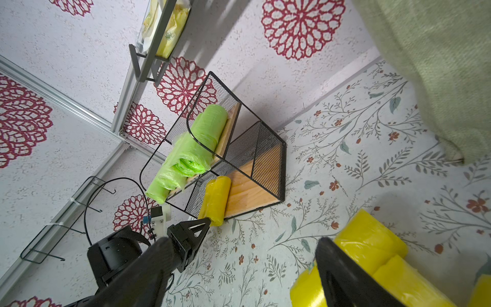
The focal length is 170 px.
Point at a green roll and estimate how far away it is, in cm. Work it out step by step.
Location: (156, 192)
Endpoints: (149, 186), (166, 197)
Size in pixels = √((166 - 149)² + (197 - 186)²) = 20 px
True size ≈ 5.2 cm
Depth = focal length × true size / size in pixels = 170 × 5.2 / 20 = 44.2 cm
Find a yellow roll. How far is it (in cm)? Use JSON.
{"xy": [367, 241], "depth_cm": 17.7}
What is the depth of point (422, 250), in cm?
17.6
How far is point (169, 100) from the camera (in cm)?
60.0
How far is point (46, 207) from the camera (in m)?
0.536
